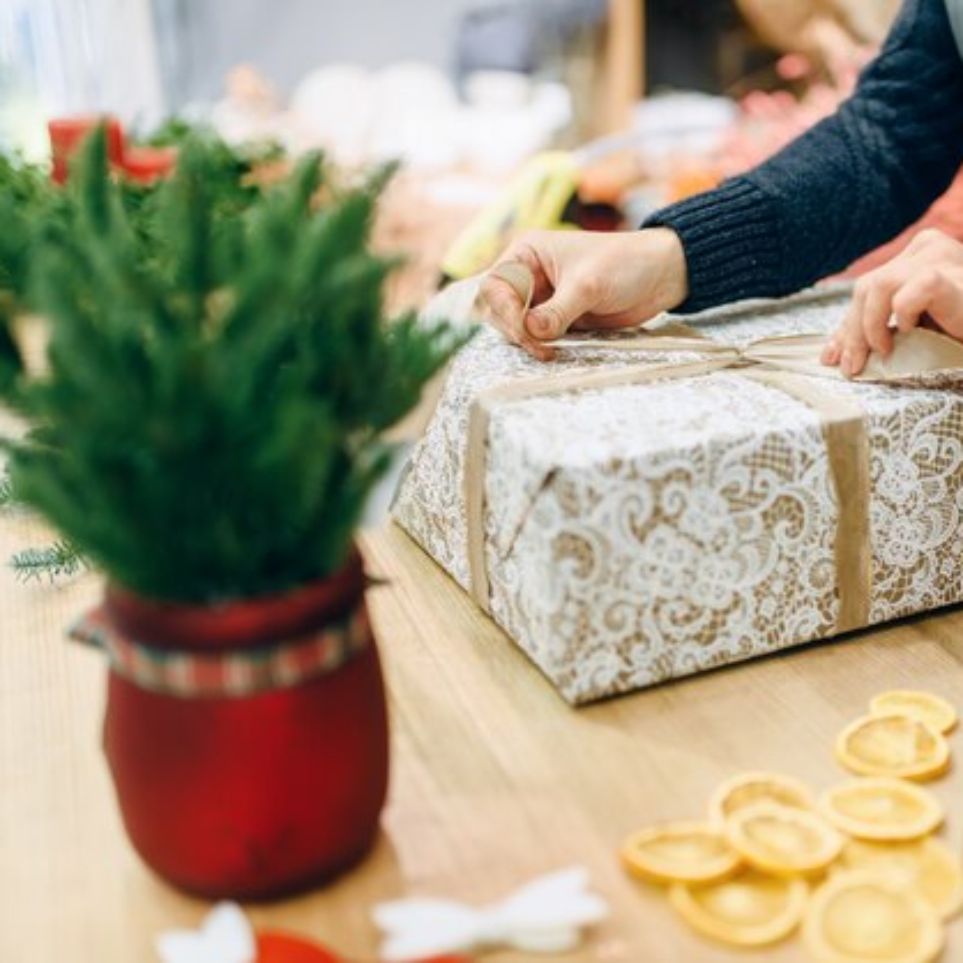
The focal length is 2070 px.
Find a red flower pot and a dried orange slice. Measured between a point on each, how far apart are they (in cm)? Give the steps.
Red flower pot: at (247, 736), depth ≈ 79.2 cm
Dried orange slice: at (918, 869), depth ≈ 84.9 cm
Offset across the image ≈ 27.0 cm
Depth offset = 84.9 - 79.2 = 5.7 cm
Straight-line distance = √(offset across the image² + depth offset²) = √(27.0² + 5.7²) = 27.6 cm
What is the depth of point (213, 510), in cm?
76.6
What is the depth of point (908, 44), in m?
1.262
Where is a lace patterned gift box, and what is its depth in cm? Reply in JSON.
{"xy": [752, 496], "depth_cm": 98.2}
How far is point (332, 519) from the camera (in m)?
0.791
